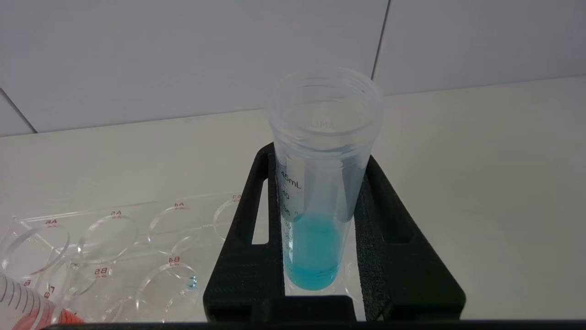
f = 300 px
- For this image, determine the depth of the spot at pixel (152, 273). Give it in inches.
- 8.9 inches.
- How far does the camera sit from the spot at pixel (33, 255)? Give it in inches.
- 9.4 inches.
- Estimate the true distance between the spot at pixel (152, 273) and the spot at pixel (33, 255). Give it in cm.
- 10.4 centimeters.
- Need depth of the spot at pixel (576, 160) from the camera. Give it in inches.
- 12.5 inches.
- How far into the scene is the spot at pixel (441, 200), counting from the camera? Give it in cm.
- 27.8 centimeters.
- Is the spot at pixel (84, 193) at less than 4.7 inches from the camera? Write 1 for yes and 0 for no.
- 0
